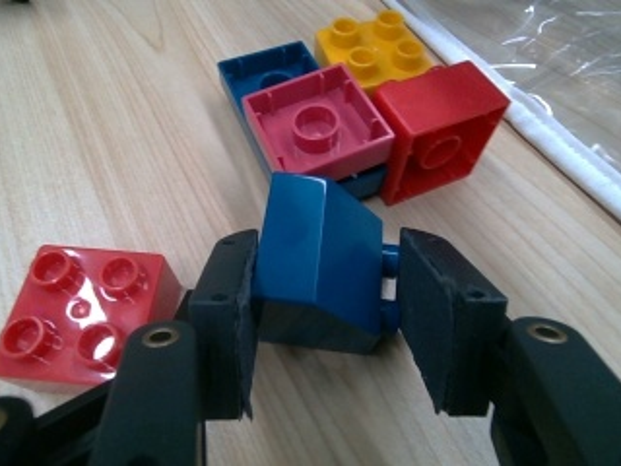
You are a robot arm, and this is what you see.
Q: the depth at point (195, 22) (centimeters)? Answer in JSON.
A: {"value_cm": 17.7}
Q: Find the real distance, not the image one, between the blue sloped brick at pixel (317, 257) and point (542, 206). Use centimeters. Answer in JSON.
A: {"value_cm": 9.2}
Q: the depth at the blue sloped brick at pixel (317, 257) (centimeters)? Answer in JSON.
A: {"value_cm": 7.7}
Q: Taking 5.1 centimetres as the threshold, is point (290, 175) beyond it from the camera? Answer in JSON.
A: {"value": true}
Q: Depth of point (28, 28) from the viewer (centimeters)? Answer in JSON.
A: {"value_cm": 17.2}
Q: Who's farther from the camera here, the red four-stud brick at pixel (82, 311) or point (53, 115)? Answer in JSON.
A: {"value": "point (53, 115)"}
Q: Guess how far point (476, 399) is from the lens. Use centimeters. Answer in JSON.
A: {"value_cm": 7.4}
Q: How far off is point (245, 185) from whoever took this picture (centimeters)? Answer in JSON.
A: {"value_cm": 13.5}
